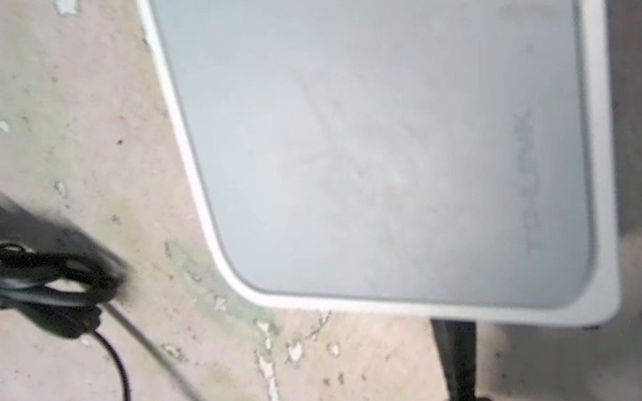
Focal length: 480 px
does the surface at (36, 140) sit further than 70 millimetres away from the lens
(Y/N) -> Y.
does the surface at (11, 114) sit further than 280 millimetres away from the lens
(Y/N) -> N.
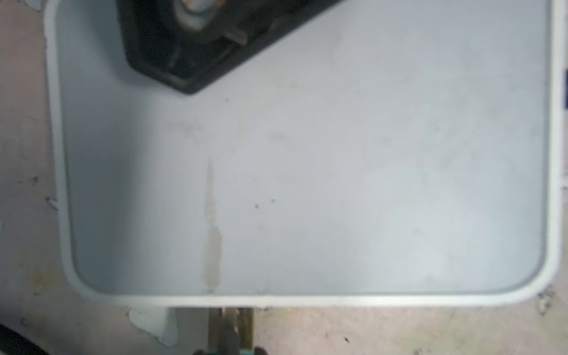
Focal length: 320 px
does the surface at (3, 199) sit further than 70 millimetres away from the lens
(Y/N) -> Y.
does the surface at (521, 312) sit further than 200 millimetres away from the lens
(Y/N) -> N.
